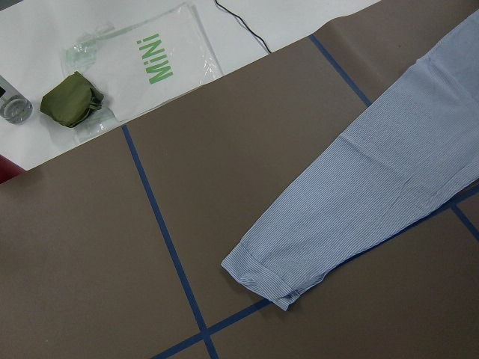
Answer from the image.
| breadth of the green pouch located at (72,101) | 11.3 centimeters. |
